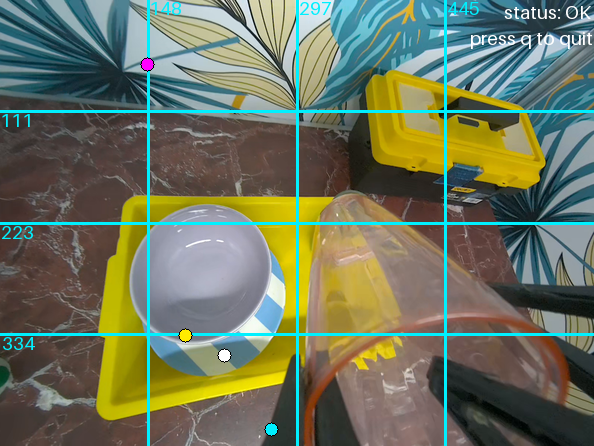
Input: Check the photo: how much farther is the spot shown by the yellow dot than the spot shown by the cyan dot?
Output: 21.5 centimeters.
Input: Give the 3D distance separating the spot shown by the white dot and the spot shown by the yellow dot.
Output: 10.9 centimeters.
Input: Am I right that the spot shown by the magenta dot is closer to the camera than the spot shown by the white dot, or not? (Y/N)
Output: N.
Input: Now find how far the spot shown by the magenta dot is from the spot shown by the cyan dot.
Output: 57.5 centimeters.
